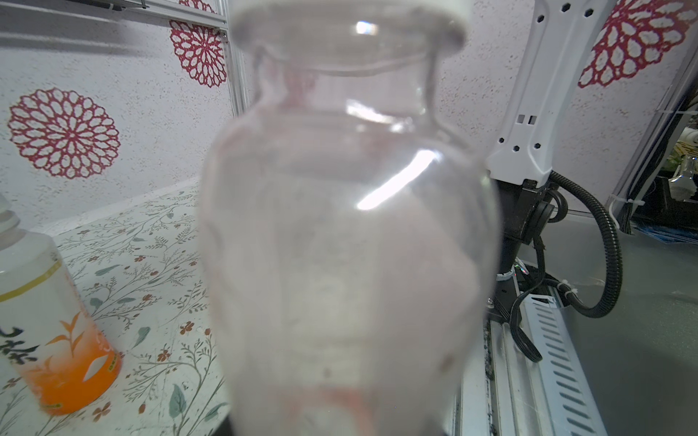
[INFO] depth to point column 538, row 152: 28 centimeters.
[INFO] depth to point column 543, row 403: 23 centimeters.
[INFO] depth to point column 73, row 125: 51 centimeters.
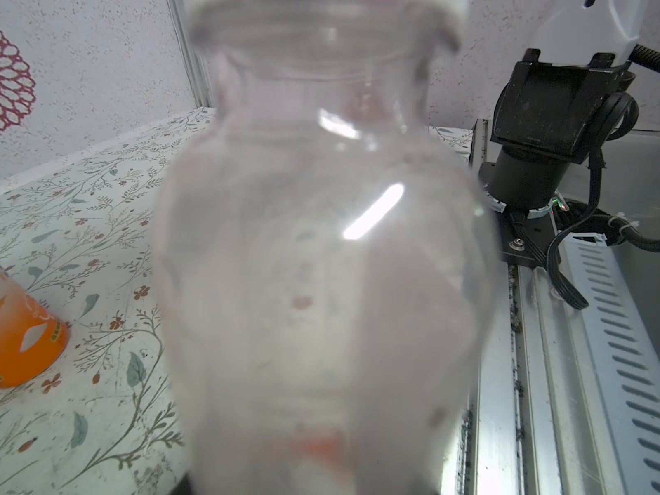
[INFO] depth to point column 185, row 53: 71 centimeters.
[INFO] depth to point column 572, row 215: 33 centimeters.
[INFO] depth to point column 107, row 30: 55 centimeters.
